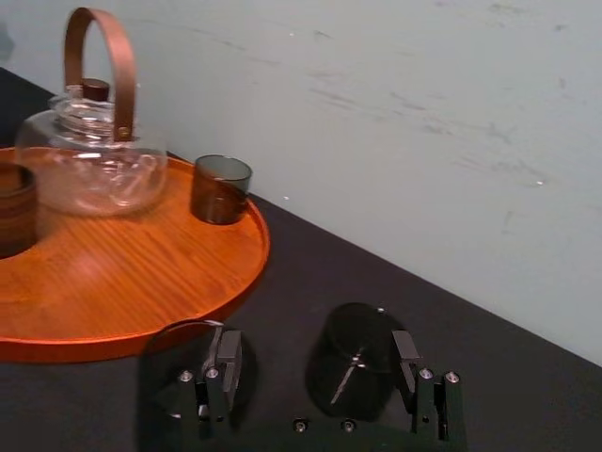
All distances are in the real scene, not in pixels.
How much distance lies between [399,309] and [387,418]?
13.5 cm

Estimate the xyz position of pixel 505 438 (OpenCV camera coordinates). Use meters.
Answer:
(0.156, 0.159, 0.282)

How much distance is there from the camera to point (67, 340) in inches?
9.29

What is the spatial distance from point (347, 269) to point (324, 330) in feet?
0.562

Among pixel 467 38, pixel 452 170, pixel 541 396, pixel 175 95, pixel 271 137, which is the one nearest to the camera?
pixel 541 396

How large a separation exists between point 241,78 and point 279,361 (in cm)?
37.0

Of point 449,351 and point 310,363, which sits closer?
point 310,363

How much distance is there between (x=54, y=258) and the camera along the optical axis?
31.6cm

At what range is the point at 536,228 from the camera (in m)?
0.388

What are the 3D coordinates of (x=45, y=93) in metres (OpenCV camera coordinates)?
(-0.455, -0.244, 0.649)

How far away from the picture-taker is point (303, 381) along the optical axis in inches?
11.04

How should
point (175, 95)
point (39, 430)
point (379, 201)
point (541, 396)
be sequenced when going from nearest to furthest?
point (39, 430)
point (541, 396)
point (379, 201)
point (175, 95)

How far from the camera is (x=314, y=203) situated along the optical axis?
0.502 metres

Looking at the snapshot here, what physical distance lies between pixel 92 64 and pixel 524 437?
750mm

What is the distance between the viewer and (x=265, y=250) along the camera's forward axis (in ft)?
1.266

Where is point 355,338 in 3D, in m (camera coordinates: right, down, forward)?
(0.042, 0.086, 0.298)

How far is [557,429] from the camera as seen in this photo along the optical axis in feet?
0.992

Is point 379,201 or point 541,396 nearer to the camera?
point 541,396

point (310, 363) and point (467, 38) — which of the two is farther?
point (467, 38)

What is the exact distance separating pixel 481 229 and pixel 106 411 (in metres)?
0.388

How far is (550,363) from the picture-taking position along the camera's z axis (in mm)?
374

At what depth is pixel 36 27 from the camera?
2.072 ft

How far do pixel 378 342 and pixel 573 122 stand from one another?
0.907 ft
